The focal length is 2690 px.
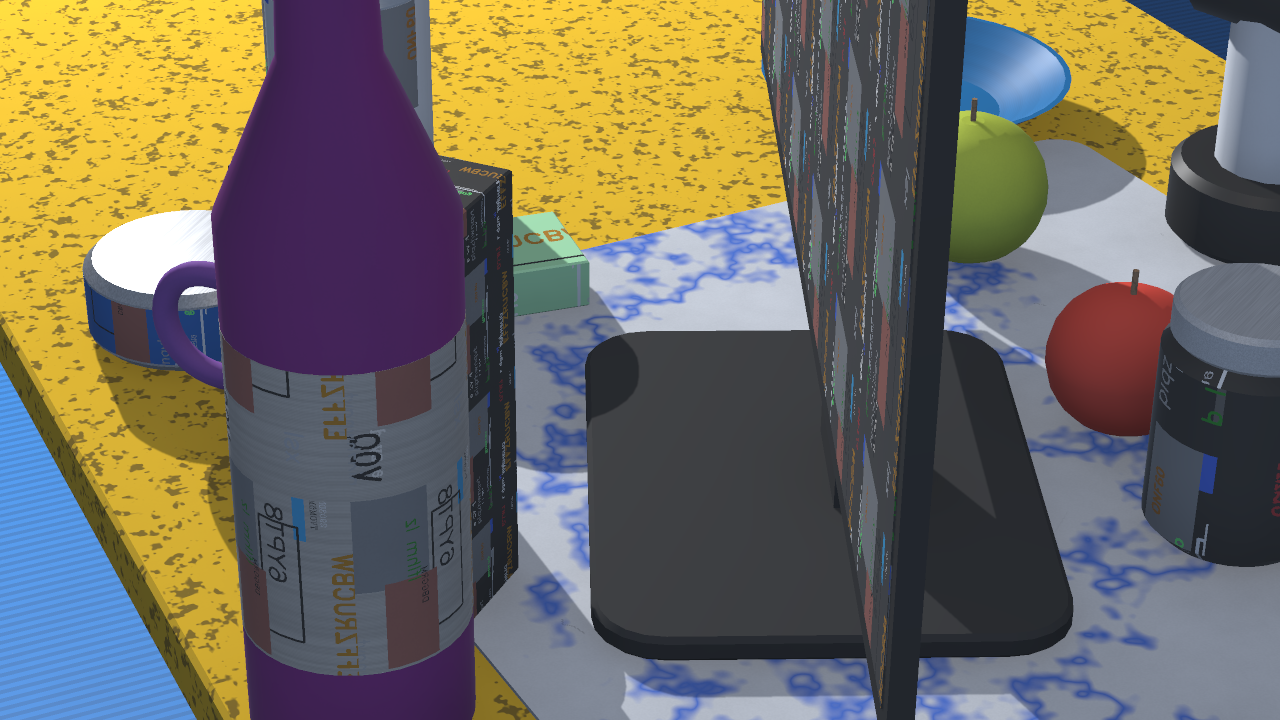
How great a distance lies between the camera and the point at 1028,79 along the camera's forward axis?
1331 mm

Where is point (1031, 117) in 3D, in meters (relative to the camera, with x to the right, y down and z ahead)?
(0.184, -0.114, 1.267)

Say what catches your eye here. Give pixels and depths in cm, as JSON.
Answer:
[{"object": "monitor", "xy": [747, 418], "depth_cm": 105.2}]

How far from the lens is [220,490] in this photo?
102.4 centimetres

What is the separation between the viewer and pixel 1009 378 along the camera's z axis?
110.1 centimetres

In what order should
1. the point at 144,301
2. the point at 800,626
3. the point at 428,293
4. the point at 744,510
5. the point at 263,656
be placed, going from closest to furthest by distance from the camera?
1. the point at 428,293
2. the point at 263,656
3. the point at 800,626
4. the point at 744,510
5. the point at 144,301

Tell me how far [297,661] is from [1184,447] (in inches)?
12.95

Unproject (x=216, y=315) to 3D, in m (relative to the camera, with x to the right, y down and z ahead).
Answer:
(-0.171, -0.018, 1.087)

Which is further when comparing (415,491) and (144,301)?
(144,301)

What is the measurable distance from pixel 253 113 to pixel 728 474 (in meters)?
0.29

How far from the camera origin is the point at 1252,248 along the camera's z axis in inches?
46.36

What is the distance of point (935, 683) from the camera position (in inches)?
36.19

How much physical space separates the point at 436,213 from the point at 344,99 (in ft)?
0.15

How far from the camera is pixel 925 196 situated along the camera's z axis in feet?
2.23

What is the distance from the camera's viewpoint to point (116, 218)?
1223 millimetres

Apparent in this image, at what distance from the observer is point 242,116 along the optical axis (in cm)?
132.1

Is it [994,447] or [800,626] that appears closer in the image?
[800,626]

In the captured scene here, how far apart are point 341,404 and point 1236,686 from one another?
32.9 centimetres
